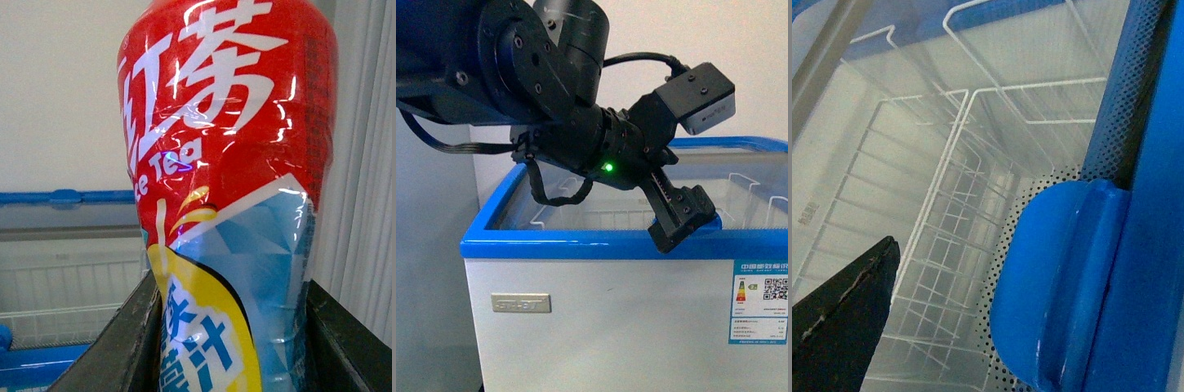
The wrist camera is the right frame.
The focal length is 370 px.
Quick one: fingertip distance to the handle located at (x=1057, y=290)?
About 2.8 cm

